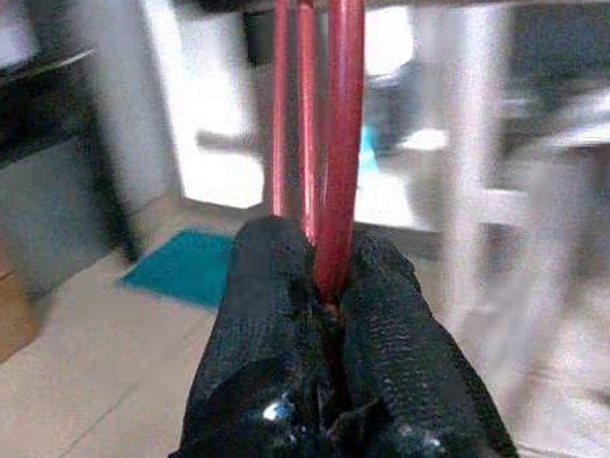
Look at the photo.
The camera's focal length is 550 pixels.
Report the depth value at the spot at (354, 300).
a) 3 inches
b) 2 inches
Answer: a
From the camera, how far is the spot at (476, 29)?
a) 9 inches
b) 33 inches
c) 21 inches
d) 14 inches
Answer: b
farther from camera: the spot at (330, 317) than the spot at (473, 225)?
a) No
b) Yes
Answer: a
I need to know which of the spot at (407, 336) and the spot at (458, 130) is farther from the camera.
a) the spot at (407, 336)
b) the spot at (458, 130)
Answer: b
What's the distance from my viewpoint to the spot at (328, 309)?
a) 6 inches
b) 3 inches
c) 13 inches
Answer: b
